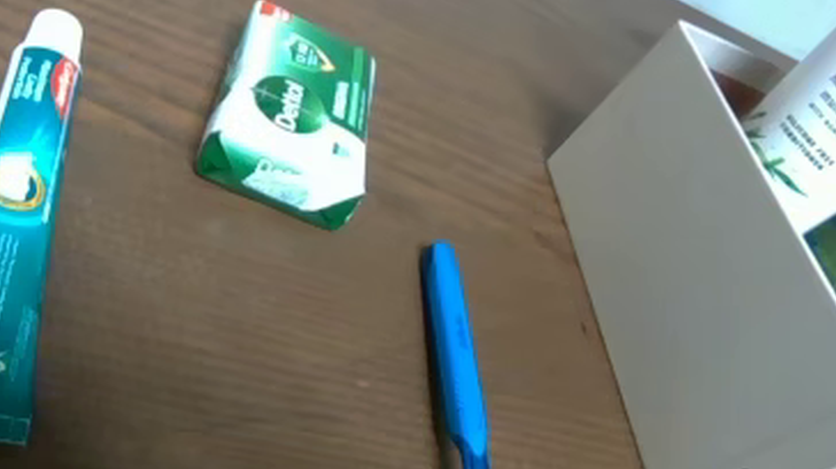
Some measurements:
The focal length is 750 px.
Query: I'm curious how wide the green soap packet located at (285, 150) is. Use centimetres. Leave out the unit.
Result: 5.4
Query: What's the depth of the green soap packet located at (285, 150) in this frame in centimetres? Leave out the unit.
Result: 25.4
